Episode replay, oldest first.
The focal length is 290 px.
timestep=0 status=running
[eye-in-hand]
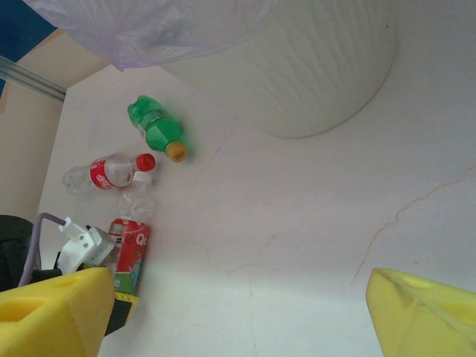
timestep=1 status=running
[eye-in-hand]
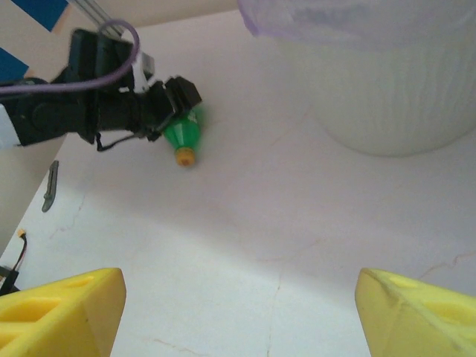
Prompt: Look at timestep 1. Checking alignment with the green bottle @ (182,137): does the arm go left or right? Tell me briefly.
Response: Should be left.

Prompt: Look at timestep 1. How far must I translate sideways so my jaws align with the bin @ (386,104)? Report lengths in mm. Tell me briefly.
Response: 130 millimeters to the right to line up with the bin @ (386,104).

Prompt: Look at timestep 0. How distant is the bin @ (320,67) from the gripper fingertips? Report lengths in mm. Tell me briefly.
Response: Distance is 212 millimeters.

